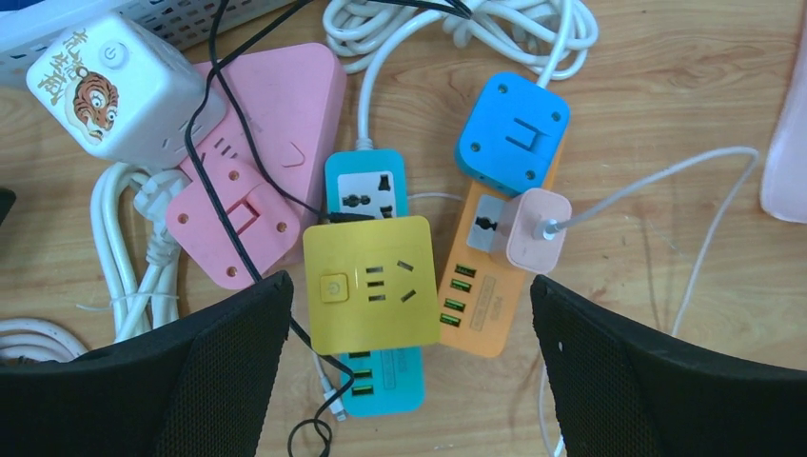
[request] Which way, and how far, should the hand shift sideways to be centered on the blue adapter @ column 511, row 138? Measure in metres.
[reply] right: 0.057 m
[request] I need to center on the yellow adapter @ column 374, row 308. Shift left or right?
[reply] left
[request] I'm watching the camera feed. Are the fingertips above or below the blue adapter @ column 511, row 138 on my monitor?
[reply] below
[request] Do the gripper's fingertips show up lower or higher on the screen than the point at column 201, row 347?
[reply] higher
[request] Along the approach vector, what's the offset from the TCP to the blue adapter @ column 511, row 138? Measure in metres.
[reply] 0.115 m
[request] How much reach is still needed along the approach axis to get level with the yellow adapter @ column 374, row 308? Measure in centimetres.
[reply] 1.1 cm
